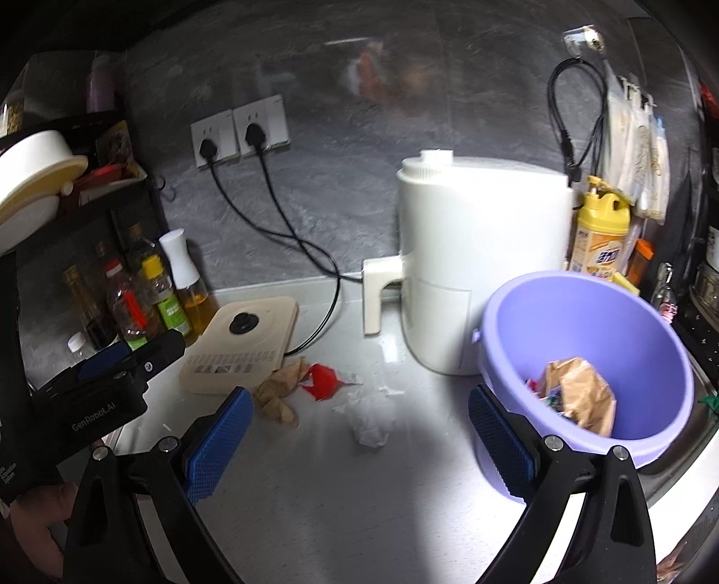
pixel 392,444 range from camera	27.9 centimetres.
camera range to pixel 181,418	32.2 centimetres.
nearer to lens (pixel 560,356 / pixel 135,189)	Pixel 560,356.
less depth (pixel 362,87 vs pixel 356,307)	Pixel 362,87.
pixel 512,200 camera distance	21.0 centimetres.
